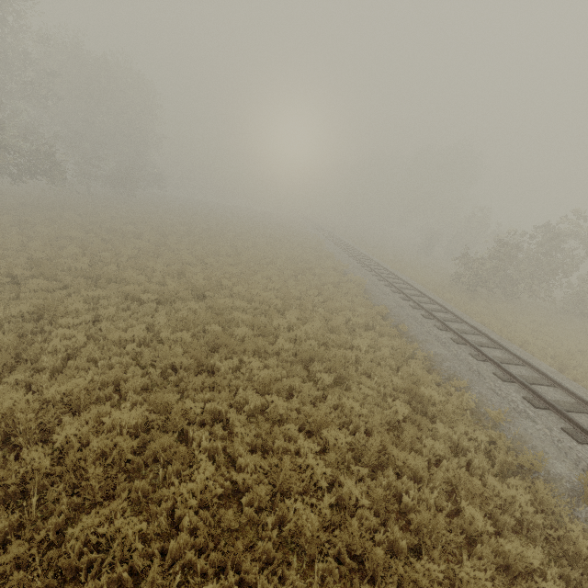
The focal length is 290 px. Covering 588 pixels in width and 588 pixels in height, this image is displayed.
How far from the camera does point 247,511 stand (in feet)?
15.7

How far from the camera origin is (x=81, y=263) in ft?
42.8

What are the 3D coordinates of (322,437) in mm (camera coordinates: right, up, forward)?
(640, -3284, 6715)

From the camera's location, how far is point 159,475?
5246 millimetres

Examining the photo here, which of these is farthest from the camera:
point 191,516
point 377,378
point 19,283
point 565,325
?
point 565,325

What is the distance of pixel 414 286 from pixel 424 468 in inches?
619

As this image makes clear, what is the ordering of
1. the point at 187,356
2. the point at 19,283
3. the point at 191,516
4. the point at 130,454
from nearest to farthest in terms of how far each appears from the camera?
the point at 191,516 < the point at 130,454 < the point at 187,356 < the point at 19,283

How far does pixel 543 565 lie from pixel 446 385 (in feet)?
16.3

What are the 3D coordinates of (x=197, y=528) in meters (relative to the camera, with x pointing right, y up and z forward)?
(-1.47, -3.56, 4.46)

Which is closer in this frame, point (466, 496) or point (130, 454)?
point (130, 454)

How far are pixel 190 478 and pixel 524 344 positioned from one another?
51.2ft

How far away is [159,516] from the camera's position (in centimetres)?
441

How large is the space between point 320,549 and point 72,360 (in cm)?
674

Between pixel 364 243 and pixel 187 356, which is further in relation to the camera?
pixel 364 243

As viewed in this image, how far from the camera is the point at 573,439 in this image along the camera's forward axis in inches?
286

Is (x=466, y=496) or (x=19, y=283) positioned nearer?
(x=466, y=496)

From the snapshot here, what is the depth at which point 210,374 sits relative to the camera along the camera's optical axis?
323 inches

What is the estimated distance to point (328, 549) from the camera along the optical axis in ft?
14.0

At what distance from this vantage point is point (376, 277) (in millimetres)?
20438

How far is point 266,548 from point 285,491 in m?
1.05

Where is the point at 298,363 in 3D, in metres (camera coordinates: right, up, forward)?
(0.13, -2.21, 9.35)
